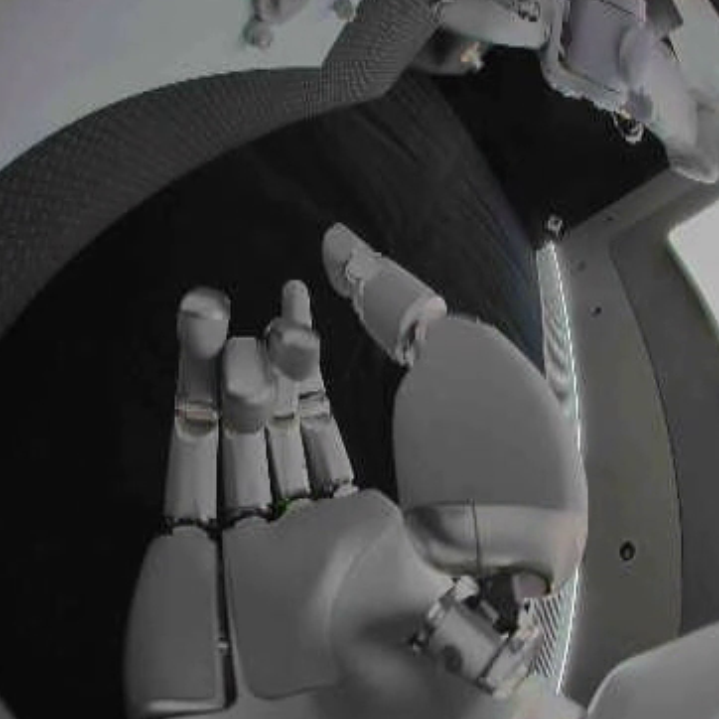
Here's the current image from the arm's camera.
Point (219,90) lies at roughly 18.1cm from the camera.
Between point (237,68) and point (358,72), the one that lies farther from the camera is point (358,72).
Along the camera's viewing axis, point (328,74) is 31.8cm out.
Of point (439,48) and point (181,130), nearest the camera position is point (181,130).
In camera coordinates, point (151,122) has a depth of 14.0cm.
